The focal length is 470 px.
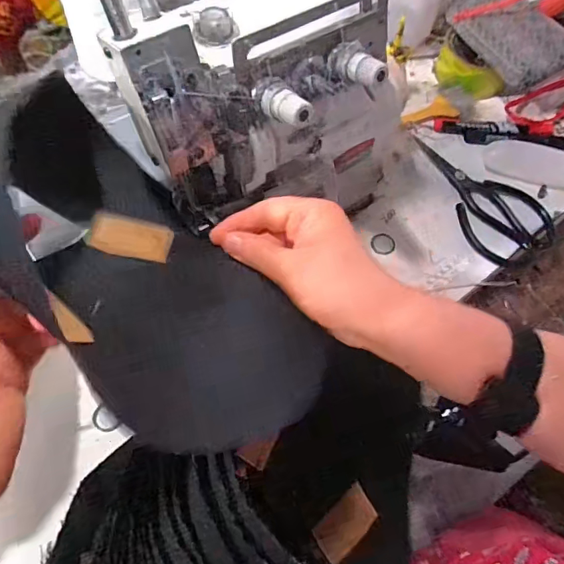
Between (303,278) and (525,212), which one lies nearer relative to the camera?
(303,278)

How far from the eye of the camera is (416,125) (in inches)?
21.68

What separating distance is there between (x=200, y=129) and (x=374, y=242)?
9.60 inches

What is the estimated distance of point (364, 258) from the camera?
30.7 centimetres

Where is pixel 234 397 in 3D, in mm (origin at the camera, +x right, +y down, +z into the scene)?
(-34, 83, 348)

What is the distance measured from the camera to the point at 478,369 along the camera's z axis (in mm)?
290

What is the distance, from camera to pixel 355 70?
31.1cm

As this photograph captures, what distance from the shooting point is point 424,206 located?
0.512m

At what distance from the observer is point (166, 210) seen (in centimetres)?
36.9

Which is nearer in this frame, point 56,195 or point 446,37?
point 56,195

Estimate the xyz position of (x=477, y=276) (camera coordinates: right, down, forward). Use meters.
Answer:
(0.198, -0.006, 0.470)

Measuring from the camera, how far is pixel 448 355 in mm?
292

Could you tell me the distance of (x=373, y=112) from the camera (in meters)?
0.395

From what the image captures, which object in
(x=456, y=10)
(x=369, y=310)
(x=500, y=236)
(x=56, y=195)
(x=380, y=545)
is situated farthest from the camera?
(x=456, y=10)

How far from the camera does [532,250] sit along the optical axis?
18.98 inches

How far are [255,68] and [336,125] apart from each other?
0.104 meters

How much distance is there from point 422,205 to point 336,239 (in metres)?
0.249

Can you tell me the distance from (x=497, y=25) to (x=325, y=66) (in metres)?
0.332

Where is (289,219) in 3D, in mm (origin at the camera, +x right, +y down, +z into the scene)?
(5, -42, 313)

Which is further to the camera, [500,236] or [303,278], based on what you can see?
[500,236]

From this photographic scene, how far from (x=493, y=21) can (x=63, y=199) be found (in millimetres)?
506

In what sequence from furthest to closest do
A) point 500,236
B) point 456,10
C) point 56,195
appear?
point 456,10
point 500,236
point 56,195

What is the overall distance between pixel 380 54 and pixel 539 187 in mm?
274
